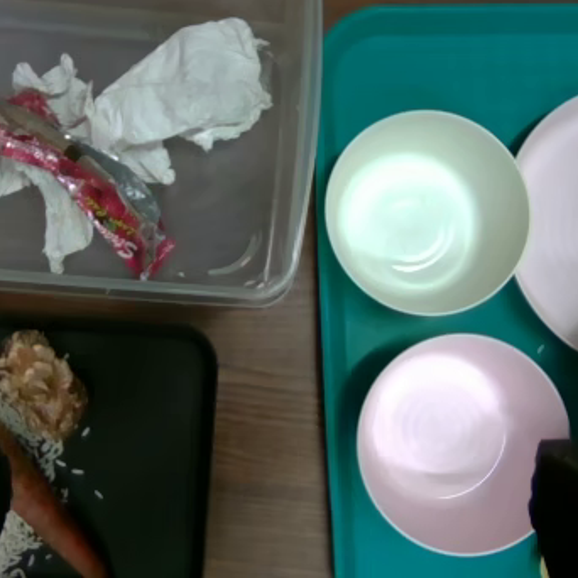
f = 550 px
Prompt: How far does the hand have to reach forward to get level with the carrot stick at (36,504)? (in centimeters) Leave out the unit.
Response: 15.3

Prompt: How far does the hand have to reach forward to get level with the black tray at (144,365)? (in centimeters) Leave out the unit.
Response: 21.4

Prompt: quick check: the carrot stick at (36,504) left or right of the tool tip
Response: left

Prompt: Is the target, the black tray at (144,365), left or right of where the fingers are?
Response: left

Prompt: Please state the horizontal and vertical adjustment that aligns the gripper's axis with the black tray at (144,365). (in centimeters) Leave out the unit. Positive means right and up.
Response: -8.0, -13.1

